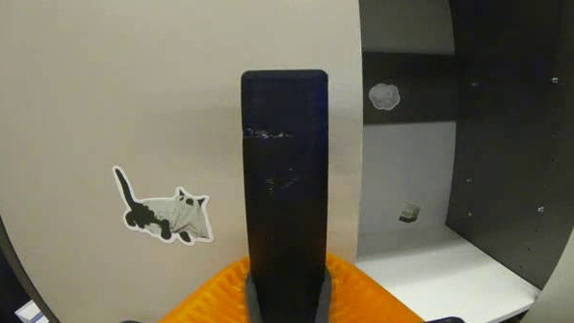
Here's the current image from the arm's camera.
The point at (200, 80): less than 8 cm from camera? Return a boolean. false
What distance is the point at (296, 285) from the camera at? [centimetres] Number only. 12.2
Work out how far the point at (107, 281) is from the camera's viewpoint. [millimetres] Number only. 180
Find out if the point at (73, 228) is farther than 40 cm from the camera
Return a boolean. false
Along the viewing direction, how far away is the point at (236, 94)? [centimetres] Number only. 14.9
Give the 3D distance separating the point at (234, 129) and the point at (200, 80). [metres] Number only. 0.033
